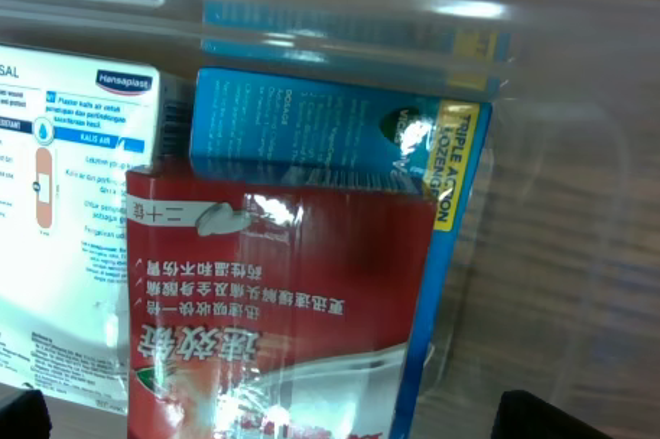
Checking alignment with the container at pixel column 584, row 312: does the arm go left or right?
Looks like right.
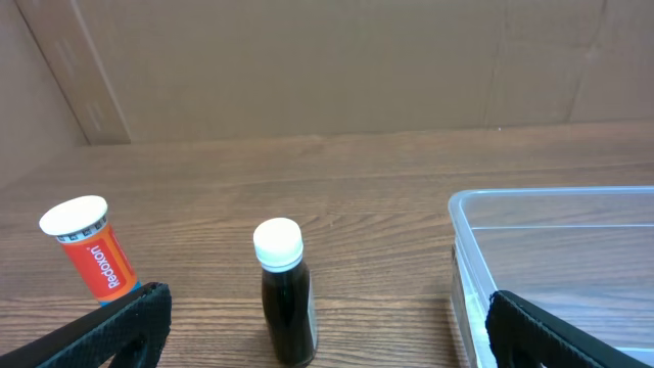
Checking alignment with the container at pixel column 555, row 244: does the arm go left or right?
Looks like right.
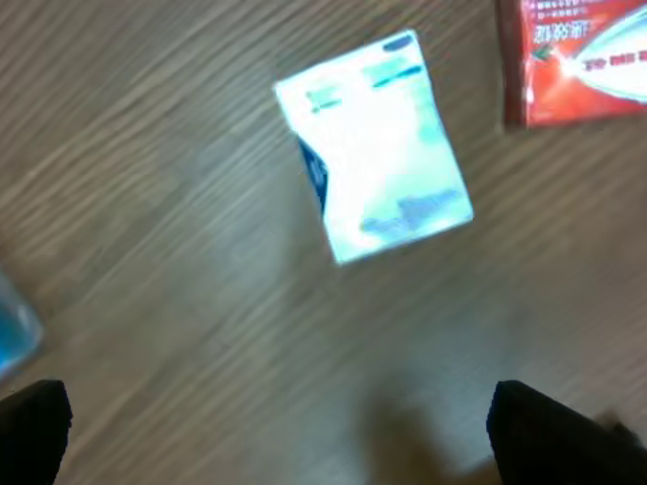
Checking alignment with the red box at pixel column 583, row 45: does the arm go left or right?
Looks like right.
